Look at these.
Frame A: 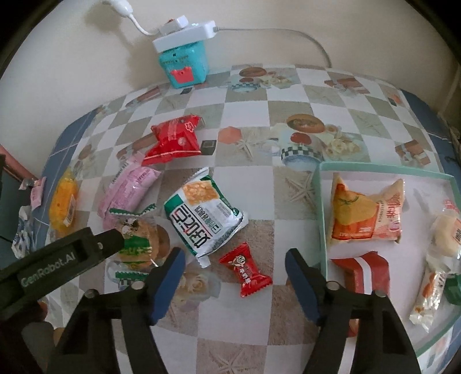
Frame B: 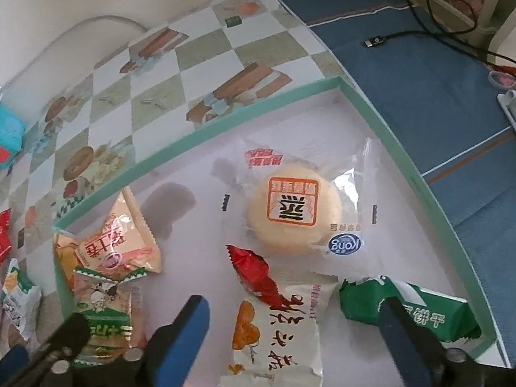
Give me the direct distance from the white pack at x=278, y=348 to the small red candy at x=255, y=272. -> 4.9cm
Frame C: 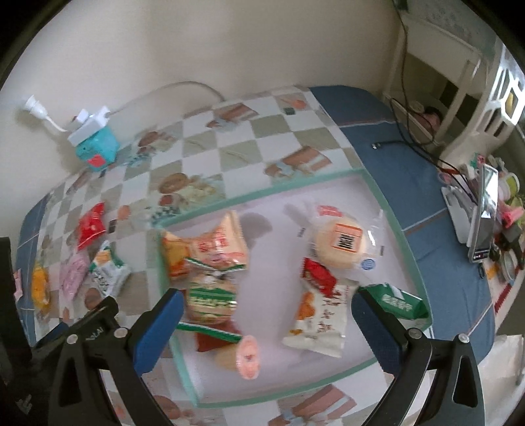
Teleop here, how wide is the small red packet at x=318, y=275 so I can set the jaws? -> 2.2cm
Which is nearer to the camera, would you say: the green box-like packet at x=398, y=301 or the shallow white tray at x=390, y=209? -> The green box-like packet
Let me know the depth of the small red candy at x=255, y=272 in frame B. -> 15.1cm
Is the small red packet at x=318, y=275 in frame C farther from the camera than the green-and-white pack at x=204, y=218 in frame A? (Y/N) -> Y
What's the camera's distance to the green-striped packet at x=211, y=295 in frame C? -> 17.8cm
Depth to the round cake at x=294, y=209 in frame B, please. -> 15.0cm
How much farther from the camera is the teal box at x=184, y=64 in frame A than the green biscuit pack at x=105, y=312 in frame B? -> 9.6cm
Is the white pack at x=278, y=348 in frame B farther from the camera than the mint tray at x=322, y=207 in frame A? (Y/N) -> Y
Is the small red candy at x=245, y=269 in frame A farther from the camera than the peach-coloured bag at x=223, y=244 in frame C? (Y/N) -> N
